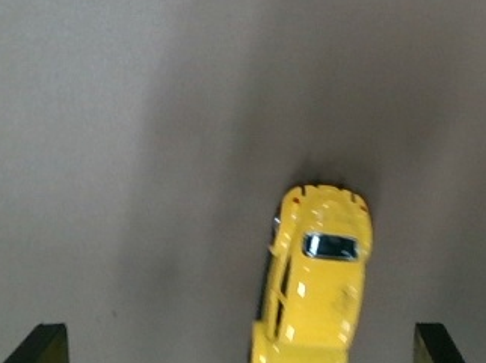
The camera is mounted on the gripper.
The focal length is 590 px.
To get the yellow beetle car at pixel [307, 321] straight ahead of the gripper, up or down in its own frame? down
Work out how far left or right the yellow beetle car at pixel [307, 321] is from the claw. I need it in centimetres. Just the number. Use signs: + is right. +2
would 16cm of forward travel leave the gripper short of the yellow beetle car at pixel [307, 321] No.
